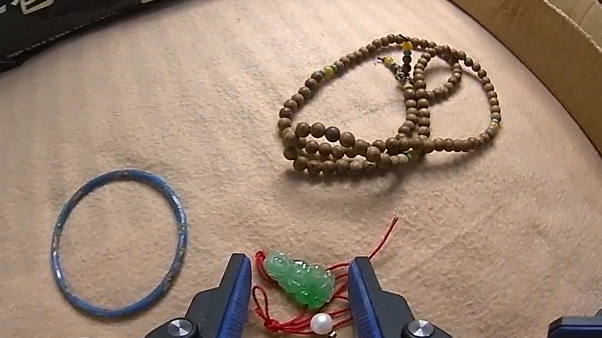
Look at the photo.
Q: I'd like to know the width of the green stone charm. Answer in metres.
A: 0.014
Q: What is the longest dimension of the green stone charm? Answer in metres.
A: 0.030
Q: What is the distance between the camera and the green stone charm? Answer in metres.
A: 0.125
